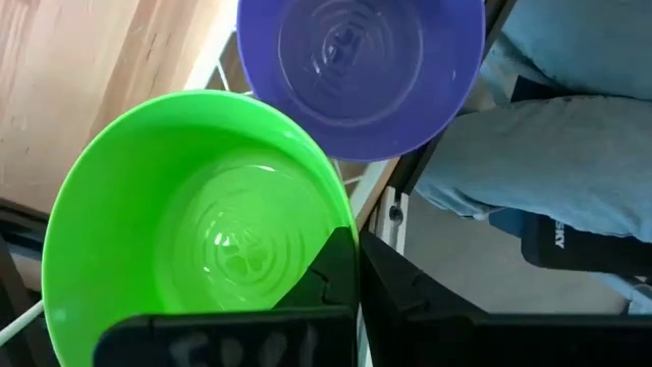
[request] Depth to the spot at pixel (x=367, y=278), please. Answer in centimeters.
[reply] 8.5 cm
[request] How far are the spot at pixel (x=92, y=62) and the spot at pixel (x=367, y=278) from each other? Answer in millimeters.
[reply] 205 mm
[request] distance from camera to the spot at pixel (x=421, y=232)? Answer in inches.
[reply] 44.7 in
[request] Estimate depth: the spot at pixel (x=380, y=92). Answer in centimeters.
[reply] 20.3 cm
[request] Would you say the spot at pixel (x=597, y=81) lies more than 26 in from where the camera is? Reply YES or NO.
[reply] NO
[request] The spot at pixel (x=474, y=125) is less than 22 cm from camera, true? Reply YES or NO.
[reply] NO
